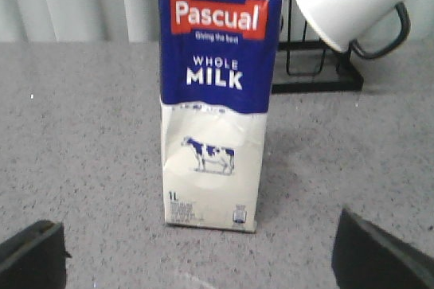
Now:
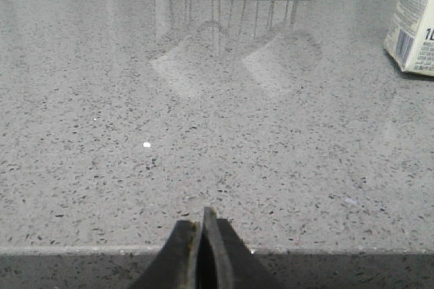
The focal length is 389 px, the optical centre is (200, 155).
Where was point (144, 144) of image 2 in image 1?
out of view
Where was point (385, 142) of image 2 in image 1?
out of view
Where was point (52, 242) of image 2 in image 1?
out of view
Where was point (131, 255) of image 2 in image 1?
out of view
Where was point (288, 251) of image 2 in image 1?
out of view
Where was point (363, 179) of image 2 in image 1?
out of view
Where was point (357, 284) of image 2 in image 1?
out of view
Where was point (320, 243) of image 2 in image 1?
out of view
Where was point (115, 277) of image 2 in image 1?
out of view
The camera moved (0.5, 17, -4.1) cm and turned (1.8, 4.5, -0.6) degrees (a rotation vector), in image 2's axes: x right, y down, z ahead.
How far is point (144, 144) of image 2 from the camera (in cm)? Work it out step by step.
In image 1: out of view, so can't triangulate
Estimated depth ≈ 22.8 cm
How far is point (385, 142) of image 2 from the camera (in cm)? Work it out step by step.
In image 1: out of view, so can't triangulate
Estimated depth ≈ 23.8 cm
